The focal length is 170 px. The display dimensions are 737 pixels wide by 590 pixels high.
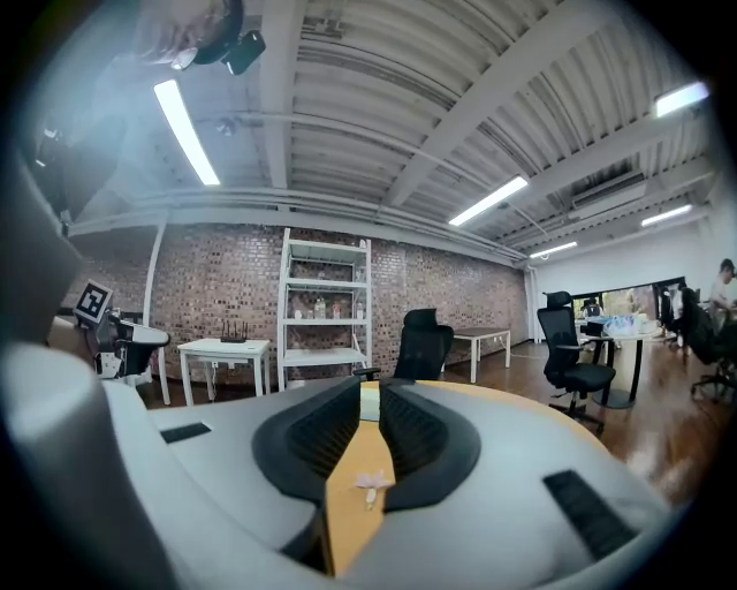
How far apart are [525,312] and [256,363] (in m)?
6.031

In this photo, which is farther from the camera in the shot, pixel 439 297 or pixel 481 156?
pixel 439 297

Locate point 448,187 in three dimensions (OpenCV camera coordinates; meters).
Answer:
(1.117, -1.482, 2.153)

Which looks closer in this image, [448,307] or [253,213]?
[253,213]

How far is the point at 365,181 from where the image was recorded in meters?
2.134

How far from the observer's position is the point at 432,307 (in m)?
2.833

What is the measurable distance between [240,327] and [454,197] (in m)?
3.540

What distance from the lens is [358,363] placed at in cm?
228.1

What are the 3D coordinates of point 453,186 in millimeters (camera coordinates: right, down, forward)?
(1170, -1482, 2110)

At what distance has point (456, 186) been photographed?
2110 mm

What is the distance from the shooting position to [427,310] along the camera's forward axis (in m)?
1.225

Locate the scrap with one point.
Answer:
(373, 483)

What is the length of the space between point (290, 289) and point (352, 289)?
2.669 feet

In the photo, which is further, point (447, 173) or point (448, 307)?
point (448, 307)

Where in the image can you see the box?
[369, 403]

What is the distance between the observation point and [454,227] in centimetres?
264.2

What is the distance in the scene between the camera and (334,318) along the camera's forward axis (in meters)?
1.795

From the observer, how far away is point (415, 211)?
2834mm

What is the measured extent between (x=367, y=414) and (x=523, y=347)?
4830 mm
